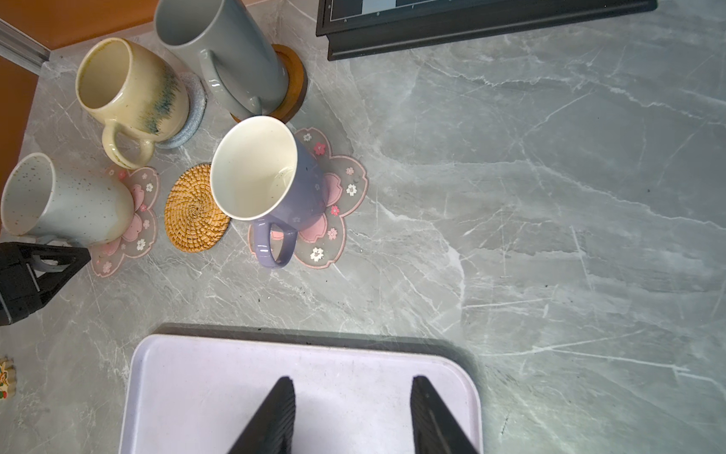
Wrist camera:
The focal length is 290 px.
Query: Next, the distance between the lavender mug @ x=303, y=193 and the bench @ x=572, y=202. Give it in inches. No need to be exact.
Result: Around 9 in.
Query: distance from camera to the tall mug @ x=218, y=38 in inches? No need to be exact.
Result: Around 10 in.
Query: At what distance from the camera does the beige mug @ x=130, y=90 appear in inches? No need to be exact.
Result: Around 12 in.
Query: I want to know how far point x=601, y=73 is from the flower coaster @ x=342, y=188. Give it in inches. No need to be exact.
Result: Around 10 in.
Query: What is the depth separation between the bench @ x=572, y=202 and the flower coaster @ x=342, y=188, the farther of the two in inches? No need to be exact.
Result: Around 2 in.
